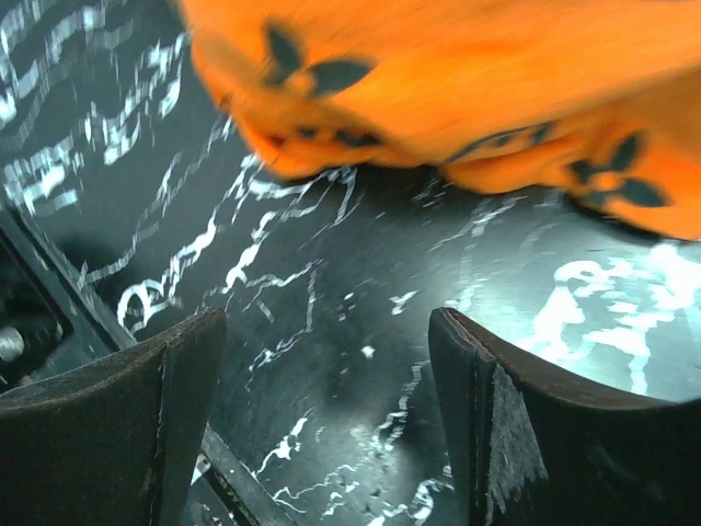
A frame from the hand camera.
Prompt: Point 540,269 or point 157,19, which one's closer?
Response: Point 540,269

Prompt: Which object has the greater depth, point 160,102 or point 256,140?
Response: Point 160,102

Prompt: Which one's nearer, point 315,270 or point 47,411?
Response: Point 47,411

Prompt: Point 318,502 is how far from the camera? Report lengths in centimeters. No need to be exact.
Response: 23cm

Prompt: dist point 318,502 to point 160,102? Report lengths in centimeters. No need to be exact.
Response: 29cm

